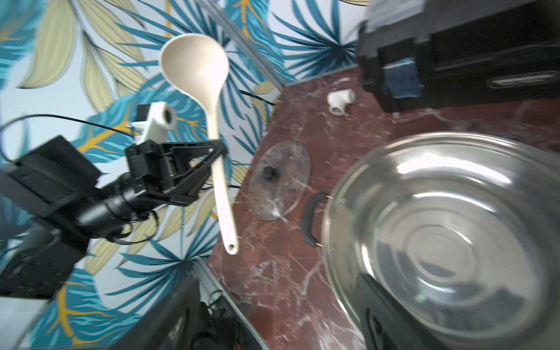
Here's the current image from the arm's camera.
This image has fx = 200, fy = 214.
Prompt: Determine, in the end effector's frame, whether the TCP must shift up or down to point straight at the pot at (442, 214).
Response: Down

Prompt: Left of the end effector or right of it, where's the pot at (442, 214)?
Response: Right

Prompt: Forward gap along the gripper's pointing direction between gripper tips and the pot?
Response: 190 mm

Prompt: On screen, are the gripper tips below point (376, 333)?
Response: No

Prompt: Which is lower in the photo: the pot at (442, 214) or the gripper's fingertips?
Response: The gripper's fingertips

